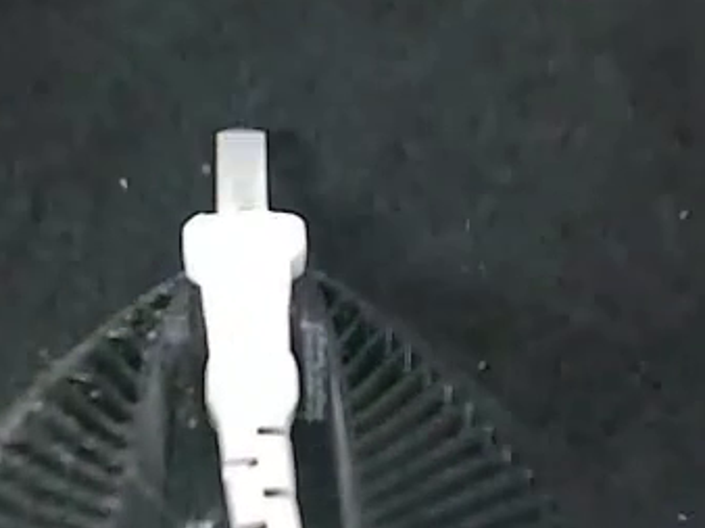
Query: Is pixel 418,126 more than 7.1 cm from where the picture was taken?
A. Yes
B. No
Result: A
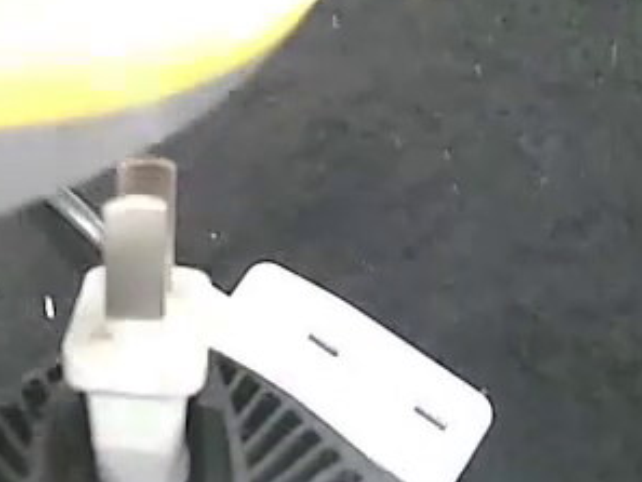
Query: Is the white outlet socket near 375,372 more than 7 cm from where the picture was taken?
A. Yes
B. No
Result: A
